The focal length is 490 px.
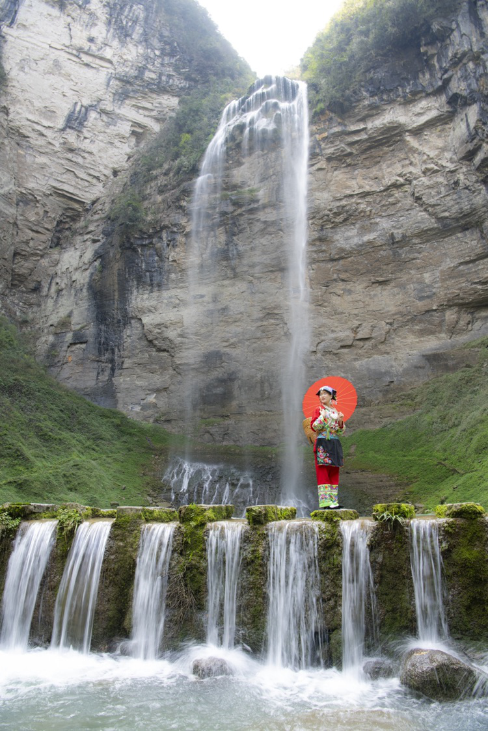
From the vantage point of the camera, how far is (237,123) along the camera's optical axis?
22234 millimetres

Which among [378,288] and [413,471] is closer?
[413,471]

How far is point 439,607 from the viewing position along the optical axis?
219 inches

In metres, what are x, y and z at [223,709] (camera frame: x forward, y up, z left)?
(4.91, -3.44, 0.20)

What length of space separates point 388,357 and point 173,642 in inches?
521

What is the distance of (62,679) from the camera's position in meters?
5.95

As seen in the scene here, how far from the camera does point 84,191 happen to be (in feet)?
81.1

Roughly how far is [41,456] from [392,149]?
16.6 m

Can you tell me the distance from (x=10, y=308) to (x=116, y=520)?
17721mm

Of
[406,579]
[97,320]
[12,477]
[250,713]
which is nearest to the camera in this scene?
[250,713]

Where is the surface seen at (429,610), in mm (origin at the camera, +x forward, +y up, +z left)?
(5613, -2803, -2118)

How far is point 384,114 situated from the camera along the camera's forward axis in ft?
62.7

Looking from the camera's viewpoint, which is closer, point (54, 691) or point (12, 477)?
point (54, 691)

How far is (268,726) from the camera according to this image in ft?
14.7

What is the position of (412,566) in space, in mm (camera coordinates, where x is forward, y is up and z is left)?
(5809, -2376, -1999)

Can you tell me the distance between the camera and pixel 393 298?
710 inches

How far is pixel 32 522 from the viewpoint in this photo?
7.86 metres

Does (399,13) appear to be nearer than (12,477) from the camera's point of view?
No

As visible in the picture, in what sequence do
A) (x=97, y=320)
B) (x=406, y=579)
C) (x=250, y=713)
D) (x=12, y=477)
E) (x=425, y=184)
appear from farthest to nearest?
(x=97, y=320) > (x=425, y=184) > (x=12, y=477) > (x=406, y=579) > (x=250, y=713)

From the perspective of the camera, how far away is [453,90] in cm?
1744

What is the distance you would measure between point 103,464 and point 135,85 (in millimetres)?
22281

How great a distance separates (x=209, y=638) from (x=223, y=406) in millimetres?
12392

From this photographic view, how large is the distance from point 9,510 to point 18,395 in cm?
923
